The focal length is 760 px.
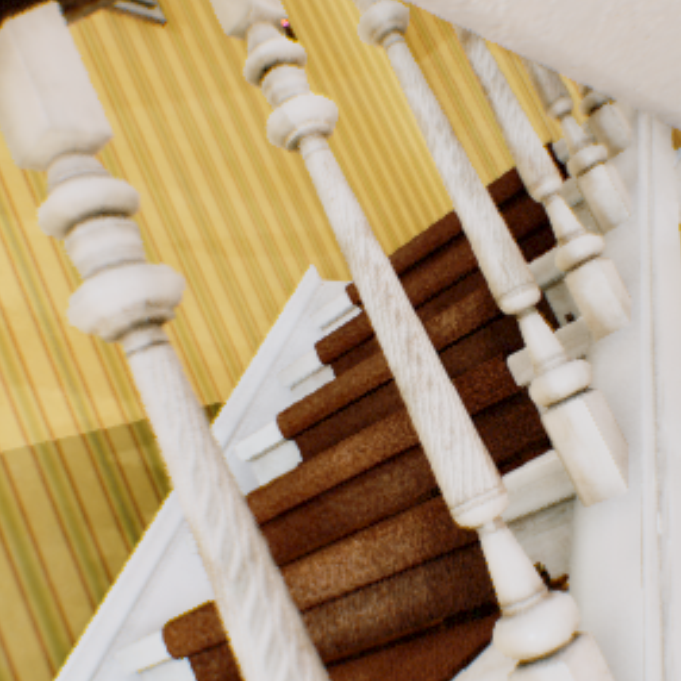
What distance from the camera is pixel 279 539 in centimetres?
229

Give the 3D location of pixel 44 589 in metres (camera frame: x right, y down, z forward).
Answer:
(-0.78, 0.68, 2.18)

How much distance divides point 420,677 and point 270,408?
189cm

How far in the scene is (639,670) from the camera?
32.4 inches

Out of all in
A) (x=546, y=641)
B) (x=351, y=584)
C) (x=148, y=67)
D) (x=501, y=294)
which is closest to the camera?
(x=546, y=641)

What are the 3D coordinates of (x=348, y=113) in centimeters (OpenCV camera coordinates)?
(8, -133, 453)

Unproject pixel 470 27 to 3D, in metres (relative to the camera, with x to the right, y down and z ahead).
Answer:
(0.21, -0.49, 1.18)

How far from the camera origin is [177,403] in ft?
2.04

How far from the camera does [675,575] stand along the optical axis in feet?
3.22

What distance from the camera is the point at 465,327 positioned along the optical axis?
2141 mm

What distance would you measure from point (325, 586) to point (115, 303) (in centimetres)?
119

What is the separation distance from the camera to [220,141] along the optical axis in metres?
3.59

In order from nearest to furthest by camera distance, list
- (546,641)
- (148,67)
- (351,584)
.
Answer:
1. (546,641)
2. (351,584)
3. (148,67)

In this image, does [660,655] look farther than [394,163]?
No

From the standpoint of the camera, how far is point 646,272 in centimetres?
149

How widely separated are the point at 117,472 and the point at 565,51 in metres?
1.84

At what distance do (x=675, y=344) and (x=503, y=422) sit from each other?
47 cm

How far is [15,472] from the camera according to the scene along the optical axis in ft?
7.50

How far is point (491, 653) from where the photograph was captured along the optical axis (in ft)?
3.88

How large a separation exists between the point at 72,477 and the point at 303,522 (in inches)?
27.9

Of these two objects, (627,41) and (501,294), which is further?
(627,41)

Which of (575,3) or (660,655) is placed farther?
(575,3)

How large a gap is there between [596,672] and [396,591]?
830mm
